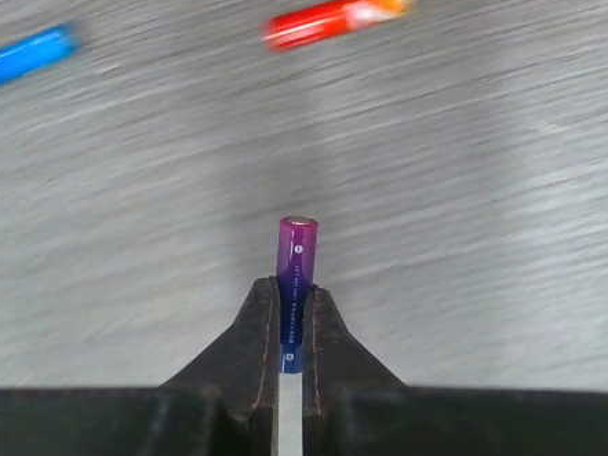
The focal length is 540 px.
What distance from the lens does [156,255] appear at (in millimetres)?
191

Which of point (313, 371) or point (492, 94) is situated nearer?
point (313, 371)

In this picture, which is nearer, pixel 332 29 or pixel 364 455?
pixel 364 455

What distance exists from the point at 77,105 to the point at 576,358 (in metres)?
0.188

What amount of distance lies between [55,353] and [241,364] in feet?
0.471

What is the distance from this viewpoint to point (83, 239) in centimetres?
19.4

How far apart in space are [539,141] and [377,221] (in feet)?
0.183

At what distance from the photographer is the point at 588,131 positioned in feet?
0.535

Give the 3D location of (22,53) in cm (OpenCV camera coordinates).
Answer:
(-9.2, -5.7, 17.6)

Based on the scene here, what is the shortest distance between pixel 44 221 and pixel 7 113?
0.040m

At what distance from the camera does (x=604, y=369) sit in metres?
0.175

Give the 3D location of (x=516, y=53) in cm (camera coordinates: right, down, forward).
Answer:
(6.4, -5.3, 16.2)

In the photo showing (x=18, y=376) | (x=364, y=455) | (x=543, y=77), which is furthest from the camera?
(x=18, y=376)

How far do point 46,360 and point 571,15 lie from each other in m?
0.215

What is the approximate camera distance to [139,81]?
181 mm

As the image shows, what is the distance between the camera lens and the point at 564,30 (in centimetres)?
15.9

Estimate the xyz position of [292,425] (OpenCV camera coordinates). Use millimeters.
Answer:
(-4, 71, 194)

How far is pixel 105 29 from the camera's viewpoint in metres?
0.179

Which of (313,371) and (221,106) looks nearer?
(313,371)

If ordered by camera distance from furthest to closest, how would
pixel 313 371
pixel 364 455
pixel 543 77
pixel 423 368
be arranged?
pixel 423 368, pixel 543 77, pixel 313 371, pixel 364 455

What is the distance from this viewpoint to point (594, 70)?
0.160 metres

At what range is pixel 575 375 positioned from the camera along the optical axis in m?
0.176

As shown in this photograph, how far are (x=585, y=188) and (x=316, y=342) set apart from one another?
0.367ft
